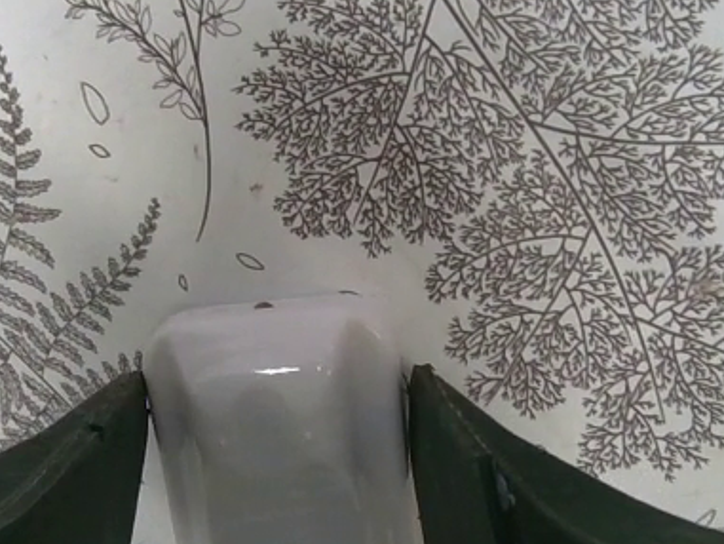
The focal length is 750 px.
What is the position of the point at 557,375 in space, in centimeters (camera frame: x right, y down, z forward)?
(3.8, 2.1, 15.1)

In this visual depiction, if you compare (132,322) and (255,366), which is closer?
(255,366)

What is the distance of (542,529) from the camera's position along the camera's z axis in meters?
0.08

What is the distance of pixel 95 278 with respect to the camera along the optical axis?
0.15 meters

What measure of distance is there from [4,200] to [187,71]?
0.155 ft

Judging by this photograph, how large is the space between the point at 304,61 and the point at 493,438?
0.08 m

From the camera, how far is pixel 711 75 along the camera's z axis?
0.14 meters

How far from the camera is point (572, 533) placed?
72mm

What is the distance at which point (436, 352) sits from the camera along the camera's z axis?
0.15 m

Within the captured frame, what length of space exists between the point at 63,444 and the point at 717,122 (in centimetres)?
12.2

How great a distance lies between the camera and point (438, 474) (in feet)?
0.41

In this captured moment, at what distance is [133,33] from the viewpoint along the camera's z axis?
0.14 meters

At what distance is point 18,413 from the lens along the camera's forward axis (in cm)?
15.9

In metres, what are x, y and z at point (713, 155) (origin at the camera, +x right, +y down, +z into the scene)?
(0.063, -0.021, 0.141)

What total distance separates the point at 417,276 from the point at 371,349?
0.062 feet

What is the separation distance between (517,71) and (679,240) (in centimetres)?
4.3

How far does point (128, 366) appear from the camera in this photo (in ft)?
0.51

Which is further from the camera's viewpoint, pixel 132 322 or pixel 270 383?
pixel 132 322

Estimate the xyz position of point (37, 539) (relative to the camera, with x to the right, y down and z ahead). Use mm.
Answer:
(-37, 31, 81)

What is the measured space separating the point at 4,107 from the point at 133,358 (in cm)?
5.7
